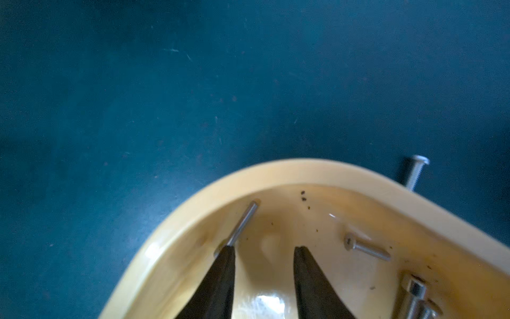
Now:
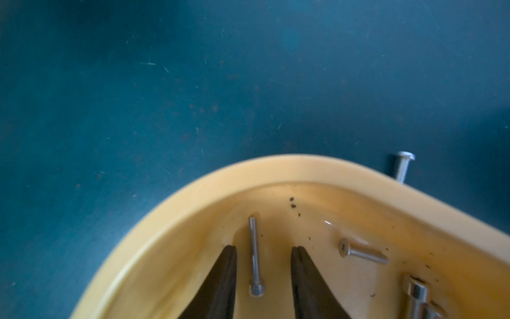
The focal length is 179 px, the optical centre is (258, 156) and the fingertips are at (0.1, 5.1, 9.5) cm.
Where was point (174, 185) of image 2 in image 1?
[192, 170]
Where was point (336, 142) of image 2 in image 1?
[351, 141]
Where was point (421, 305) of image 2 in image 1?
[419, 301]
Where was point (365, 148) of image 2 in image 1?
[380, 148]
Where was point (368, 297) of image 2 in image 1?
[367, 289]
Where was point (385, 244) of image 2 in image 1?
[389, 242]
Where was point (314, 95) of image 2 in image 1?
[333, 92]
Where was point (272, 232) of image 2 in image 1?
[281, 222]
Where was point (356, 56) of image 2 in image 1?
[379, 53]
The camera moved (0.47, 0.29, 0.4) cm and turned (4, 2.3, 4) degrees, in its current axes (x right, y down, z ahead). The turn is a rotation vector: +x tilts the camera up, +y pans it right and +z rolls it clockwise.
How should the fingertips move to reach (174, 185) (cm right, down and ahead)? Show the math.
Match in image 1: (192, 170)
Lens distortion: small
Without the rotation = (192, 170) rotated by (-4, -2.3, -4) degrees = (185, 188)
Disparity in x = 185 - 174 = 11 px
Pixels from centre = 185 - 258 = -73 px
Depth = (focal length * move right - pixels from centre * move ahead) / disparity = (179 * 0.47 - (-73) * 0.4) / 11 = (84.13 - (-29.2)) / 11 = 113.33 / 11 = 10.3 cm
Right of the camera ~ -4.9 cm
Down from the camera ~ 1.5 cm
Offset = (right, down, depth) - fingertips = (-4.9, 1.5, 10.3) - (0.1, 5.1, 9.5) = (-5.0, -3.6, 0.8) cm
Would closing now pinch that exact spot? no
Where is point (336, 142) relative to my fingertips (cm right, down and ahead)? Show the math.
Match in image 1: (351, 141)
Lens distortion: small
Without the rotation = (351, 141) rotated by (-4, -2.3, -4) degrees = (341, 148)
Disparity in y = 148 - 142 = 6 px, too small to triangulate
Depth by eye ~ 11.0 cm
Right of the camera = (x - centre x) * depth / focal length = (336 - 258) * 11.0 / 179 = 4.8 cm
Down from the camera = (y - centre y) * depth / focal length = (142 - 156) * 11.0 / 179 = -0.9 cm
Offset = (right, down, depth) - fingertips = (4.8, -0.9, 11.0) - (0.1, 5.1, 9.5) = (4.7, -6.0, 1.5) cm
Would closing now pinch that exact spot? no
